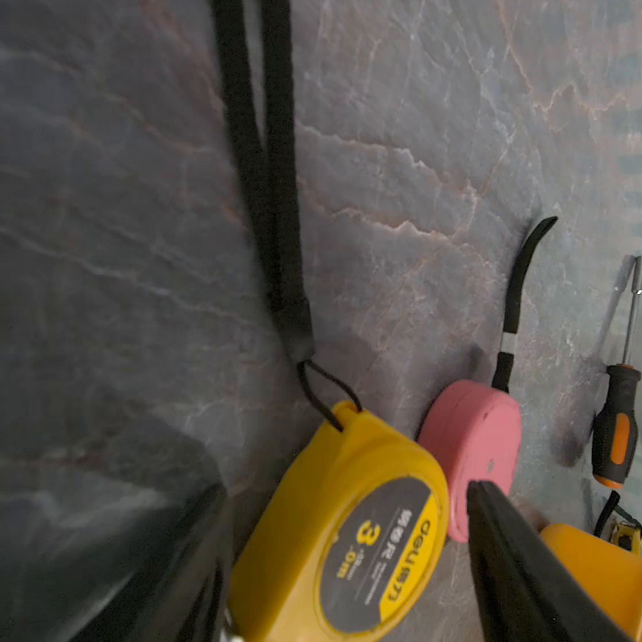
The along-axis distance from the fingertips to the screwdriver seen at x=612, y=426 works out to 0.181 metres.
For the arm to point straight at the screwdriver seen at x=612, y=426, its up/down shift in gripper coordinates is 0.156 metres down.
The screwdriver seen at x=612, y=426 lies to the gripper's right.
